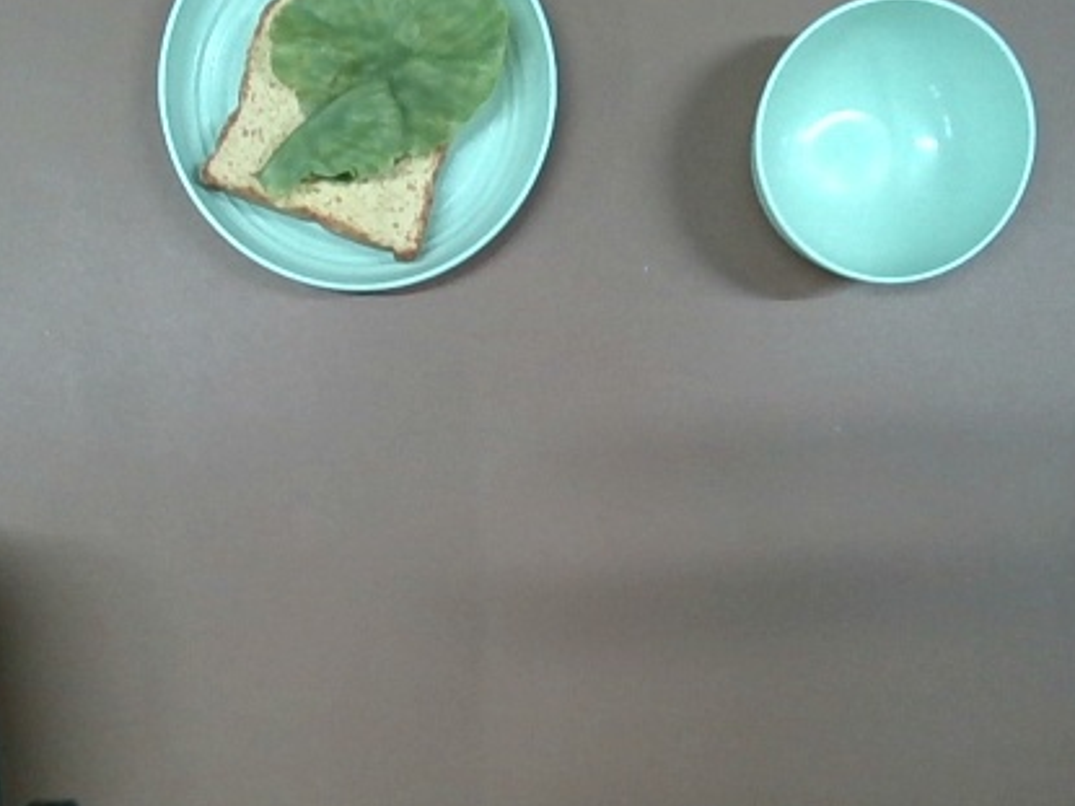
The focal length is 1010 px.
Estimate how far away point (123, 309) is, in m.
0.529
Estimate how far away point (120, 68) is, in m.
0.516
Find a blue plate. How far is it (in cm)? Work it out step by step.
Pixel: (496, 161)
Endpoints: (159, 86), (555, 86)
Apparent size = 555 − 159 = 396 px
Physical size ≈ 19.9 cm
Distance from the camera = focal length × physical size ÷ apparent size = 1010 × 19.9 ÷ 396 = 50.8 cm
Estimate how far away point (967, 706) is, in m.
0.557
